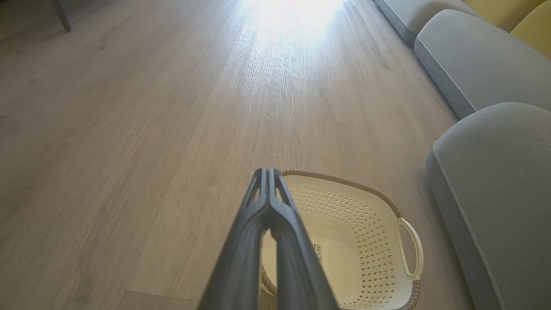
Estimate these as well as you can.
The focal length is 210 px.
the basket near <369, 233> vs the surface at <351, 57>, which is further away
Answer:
The surface at <351, 57>.
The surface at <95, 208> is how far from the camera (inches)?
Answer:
17.7 in.
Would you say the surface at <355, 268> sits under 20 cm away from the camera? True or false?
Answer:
False.
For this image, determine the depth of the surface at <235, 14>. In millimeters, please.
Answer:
1207 mm.
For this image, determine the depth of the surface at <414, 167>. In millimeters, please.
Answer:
764 mm.
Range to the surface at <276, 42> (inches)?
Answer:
43.6 in.
